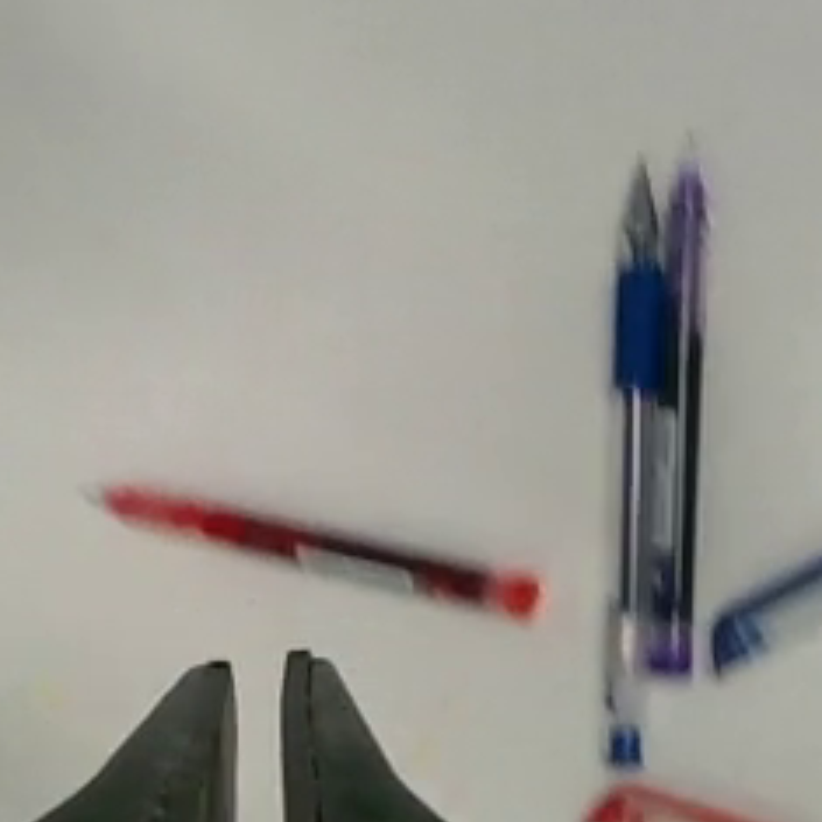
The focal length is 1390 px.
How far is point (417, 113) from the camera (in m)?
0.344
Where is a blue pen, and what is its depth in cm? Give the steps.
Pixel: (638, 292)
Opposite edges: (632, 764), (645, 170)
Size in the image = √((645 - 632)² + (764 - 170)²) = 594 px
Physical size ≈ 13.6 cm
Depth = focal length · physical size / size in the image = 1390 · 13.6 / 594 = 31.8 cm
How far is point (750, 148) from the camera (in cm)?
31.3
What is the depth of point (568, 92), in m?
0.330
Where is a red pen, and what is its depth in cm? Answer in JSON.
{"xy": [320, 550], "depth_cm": 33.7}
